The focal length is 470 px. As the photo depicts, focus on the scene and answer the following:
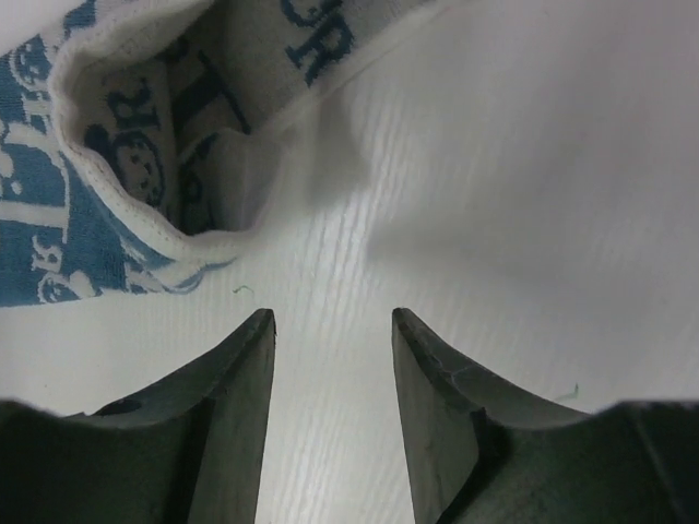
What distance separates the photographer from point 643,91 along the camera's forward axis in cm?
13.6

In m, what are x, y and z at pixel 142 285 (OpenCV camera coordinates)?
(-0.100, 0.011, 0.225)

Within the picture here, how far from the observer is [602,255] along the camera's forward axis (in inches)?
6.05

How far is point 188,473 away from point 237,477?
3.5 cm

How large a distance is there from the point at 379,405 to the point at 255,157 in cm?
11.6

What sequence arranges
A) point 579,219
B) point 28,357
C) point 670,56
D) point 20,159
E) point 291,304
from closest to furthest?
1. point 670,56
2. point 579,219
3. point 291,304
4. point 20,159
5. point 28,357

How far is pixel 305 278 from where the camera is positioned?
19.7cm

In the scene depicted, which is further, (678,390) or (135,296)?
(135,296)

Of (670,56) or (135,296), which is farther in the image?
(135,296)

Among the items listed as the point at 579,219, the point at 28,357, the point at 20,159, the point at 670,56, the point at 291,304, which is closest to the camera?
the point at 670,56

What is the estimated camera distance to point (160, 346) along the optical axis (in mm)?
242

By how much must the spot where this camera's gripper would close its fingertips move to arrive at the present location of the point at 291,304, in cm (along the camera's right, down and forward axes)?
(-2.0, 0.1, 5.4)

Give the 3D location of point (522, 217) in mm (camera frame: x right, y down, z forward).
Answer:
(58, -15, 159)

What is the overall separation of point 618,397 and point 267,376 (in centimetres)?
12.3

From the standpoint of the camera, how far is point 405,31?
0.15m

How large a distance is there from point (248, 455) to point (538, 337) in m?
0.11

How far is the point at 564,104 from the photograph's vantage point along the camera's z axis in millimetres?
145

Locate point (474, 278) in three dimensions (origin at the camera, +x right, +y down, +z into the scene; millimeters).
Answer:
(45, 6, 171)

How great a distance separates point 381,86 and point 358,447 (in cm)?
15.4

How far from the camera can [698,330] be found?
0.15m

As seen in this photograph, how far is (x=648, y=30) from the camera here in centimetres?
13.2

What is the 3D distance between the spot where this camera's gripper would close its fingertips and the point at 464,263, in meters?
0.05

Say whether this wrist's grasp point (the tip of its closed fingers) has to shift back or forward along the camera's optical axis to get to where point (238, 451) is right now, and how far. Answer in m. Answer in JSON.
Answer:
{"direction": "back", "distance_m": 0.054}

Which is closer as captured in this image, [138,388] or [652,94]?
[652,94]

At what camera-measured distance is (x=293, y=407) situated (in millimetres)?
221

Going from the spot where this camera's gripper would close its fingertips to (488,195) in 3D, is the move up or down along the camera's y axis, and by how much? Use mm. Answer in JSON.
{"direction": "up", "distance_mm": 40}

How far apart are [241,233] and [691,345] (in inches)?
6.48
